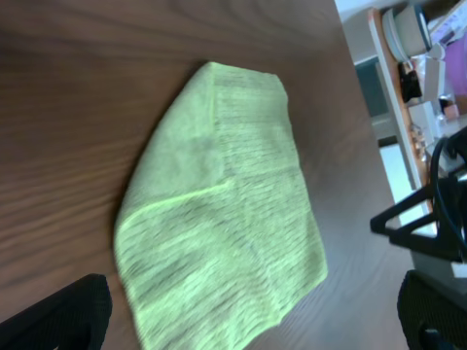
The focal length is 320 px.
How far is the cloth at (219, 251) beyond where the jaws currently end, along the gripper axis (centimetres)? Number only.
18.3
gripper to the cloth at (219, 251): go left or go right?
left
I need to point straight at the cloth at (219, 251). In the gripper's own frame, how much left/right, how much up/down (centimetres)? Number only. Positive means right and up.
[-2.9, -13.7]
